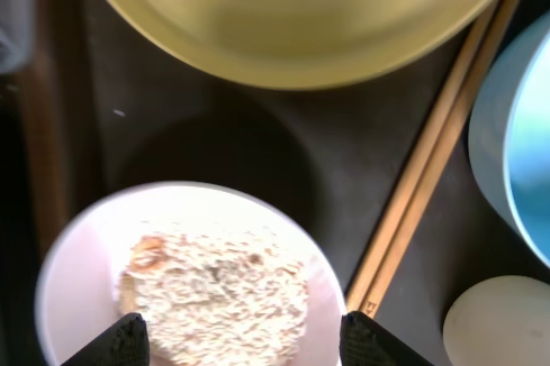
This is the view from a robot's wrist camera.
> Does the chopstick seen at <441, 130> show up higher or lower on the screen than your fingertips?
higher
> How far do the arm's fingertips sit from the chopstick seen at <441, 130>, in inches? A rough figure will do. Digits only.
5
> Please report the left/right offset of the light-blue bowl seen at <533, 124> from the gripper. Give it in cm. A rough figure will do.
13 to the right
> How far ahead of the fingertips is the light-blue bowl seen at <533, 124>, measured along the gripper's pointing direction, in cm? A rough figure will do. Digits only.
8
